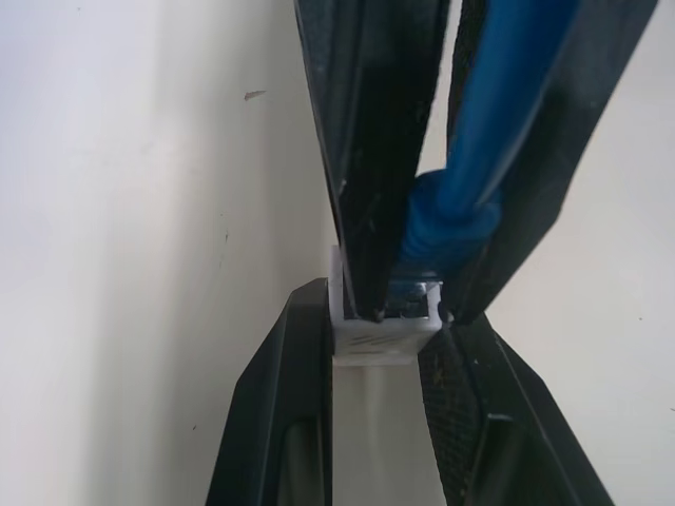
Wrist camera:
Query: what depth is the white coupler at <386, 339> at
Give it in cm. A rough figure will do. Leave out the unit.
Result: 8
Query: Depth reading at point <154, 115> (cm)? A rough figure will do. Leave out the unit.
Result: 12
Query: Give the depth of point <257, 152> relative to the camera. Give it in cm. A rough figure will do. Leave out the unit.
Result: 12
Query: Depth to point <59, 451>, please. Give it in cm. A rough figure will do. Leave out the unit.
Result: 10
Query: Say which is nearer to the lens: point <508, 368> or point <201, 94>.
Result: point <508, 368>
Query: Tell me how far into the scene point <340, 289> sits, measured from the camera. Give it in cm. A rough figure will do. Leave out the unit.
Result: 8
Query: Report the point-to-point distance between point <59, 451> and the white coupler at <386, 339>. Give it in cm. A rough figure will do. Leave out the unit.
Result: 8
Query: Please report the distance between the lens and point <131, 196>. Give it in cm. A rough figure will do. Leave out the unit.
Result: 11
